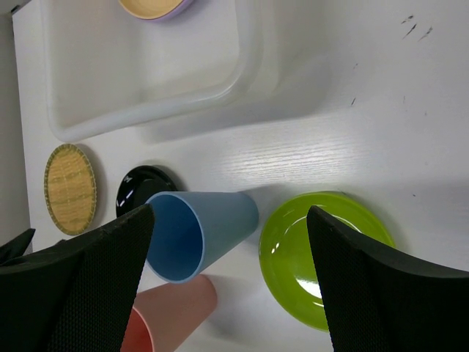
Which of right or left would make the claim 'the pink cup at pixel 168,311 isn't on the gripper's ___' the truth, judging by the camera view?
right
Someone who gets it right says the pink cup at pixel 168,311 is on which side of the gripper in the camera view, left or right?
left
